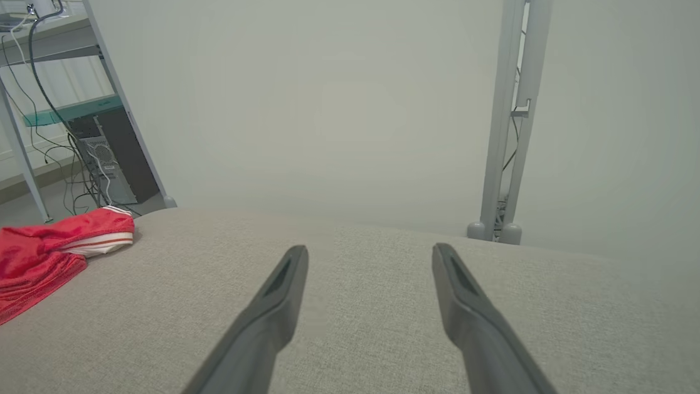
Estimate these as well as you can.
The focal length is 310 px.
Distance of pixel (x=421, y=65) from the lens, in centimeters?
About 60.2 cm
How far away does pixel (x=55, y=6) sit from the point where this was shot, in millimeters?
About 983 mm
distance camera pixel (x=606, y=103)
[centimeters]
About 50.8 cm
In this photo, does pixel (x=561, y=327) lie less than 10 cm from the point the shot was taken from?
No
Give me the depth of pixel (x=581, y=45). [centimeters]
About 49.4 cm
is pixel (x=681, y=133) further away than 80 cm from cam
No
